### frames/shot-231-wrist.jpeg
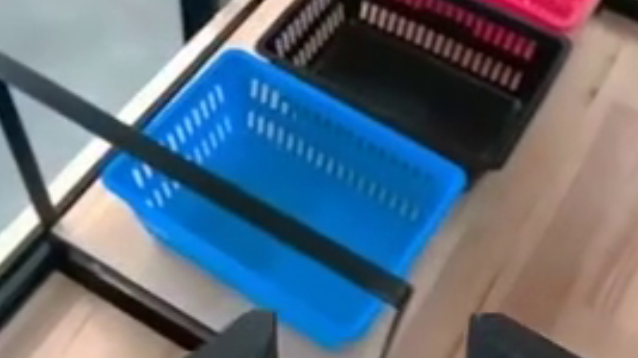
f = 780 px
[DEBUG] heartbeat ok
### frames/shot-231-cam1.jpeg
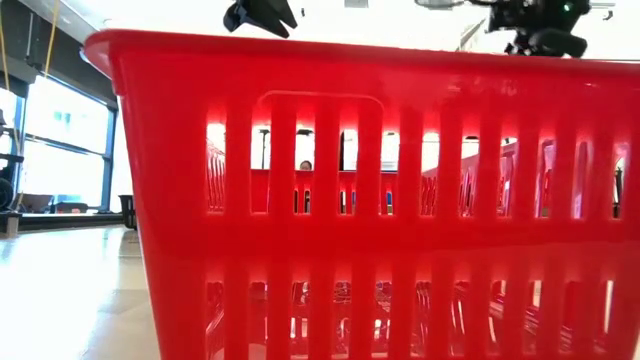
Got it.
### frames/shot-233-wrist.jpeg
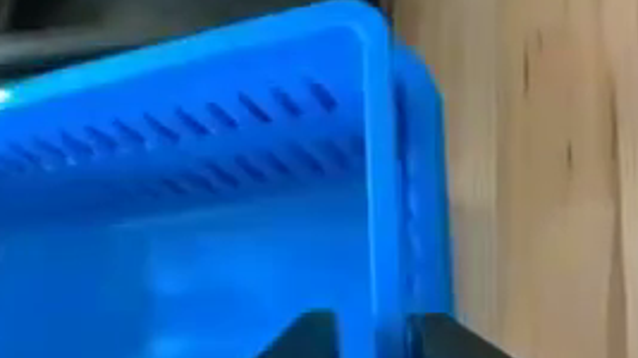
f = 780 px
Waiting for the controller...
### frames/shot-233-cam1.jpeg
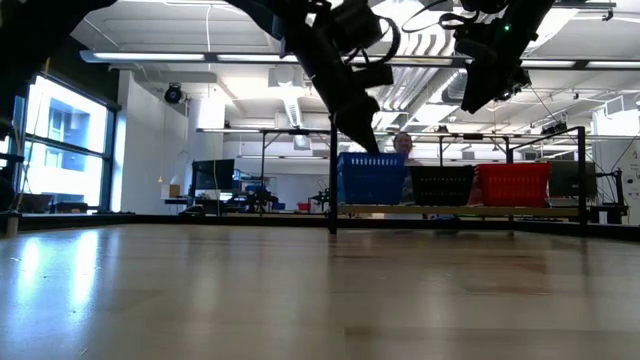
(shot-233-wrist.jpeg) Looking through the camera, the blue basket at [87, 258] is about twenty-three centimetres away.
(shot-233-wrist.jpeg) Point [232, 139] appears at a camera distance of eighteen centimetres.
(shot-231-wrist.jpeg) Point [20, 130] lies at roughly thirty-seven centimetres from the camera.
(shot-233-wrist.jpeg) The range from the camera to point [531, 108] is twenty-five centimetres.
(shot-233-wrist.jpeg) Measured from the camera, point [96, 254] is twenty-three centimetres away.
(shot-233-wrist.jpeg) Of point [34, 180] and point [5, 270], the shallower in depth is point [34, 180].
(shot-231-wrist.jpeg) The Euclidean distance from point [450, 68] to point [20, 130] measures twenty-eight centimetres.
